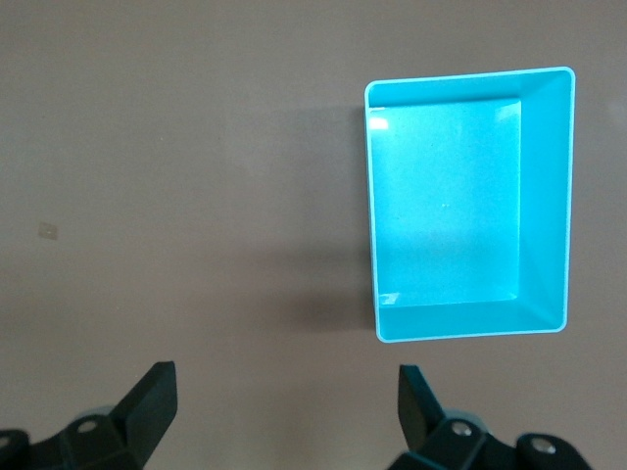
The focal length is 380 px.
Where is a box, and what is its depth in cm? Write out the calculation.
Location: (544, 196)
Endpoints: (468, 75), (480, 335)
Size in pixels = sqrt((480 - 468)^2 + (335 - 75)^2) = 260 px
Actual size ≈ 31.9 cm
Depth = focal length * actual size / size in pixels = 380 * 31.9 / 260 = 46.6 cm
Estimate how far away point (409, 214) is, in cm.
56.0
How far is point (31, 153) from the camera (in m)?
0.56
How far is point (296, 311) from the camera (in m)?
0.58
